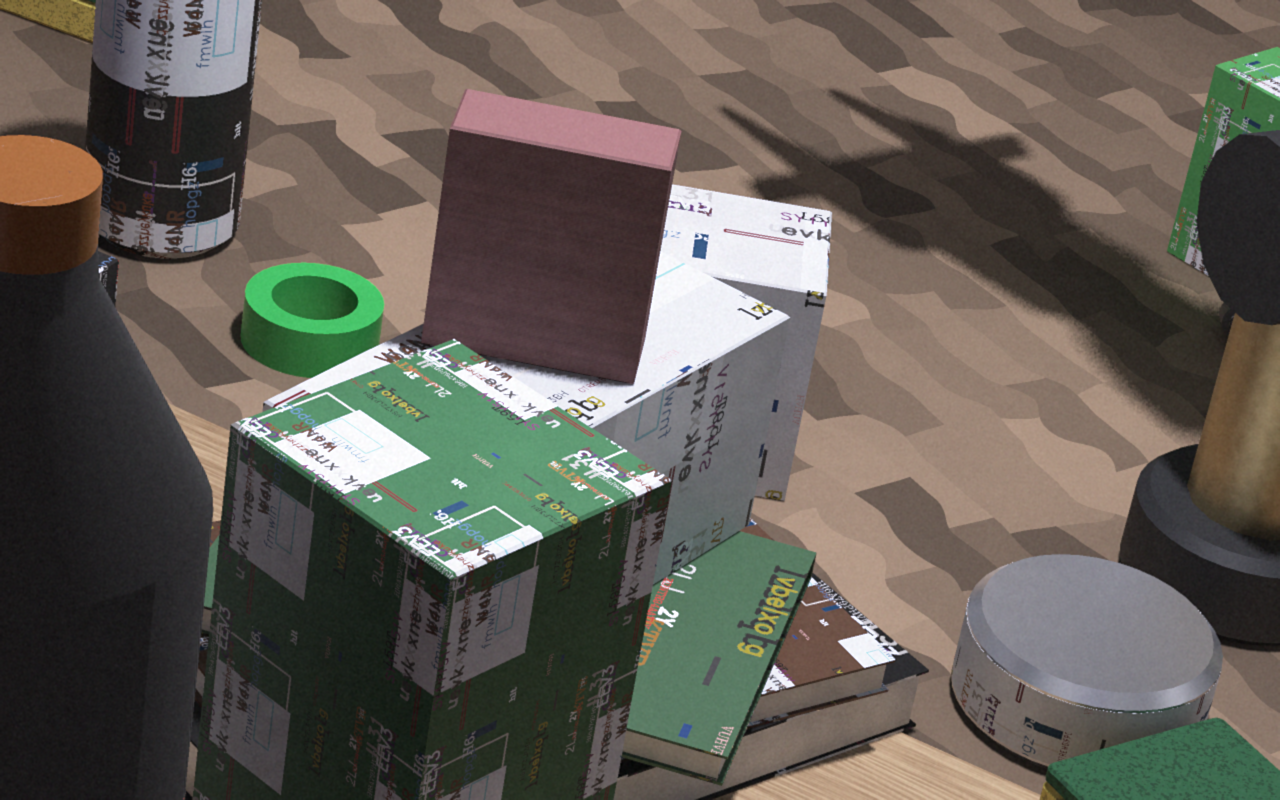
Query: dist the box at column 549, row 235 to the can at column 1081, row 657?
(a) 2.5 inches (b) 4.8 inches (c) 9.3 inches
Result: c
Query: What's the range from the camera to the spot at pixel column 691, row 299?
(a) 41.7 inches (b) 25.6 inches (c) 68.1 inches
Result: a
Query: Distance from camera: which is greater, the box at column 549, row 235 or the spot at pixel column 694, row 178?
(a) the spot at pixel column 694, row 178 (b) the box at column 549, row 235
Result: a
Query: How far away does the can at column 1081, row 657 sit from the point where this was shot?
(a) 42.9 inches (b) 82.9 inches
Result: a
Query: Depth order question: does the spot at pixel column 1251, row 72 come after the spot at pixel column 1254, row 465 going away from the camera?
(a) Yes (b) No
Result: a
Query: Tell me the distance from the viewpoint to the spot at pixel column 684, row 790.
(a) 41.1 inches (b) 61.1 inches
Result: a
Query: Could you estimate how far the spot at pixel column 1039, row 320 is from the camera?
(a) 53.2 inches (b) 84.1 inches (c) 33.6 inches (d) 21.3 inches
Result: a
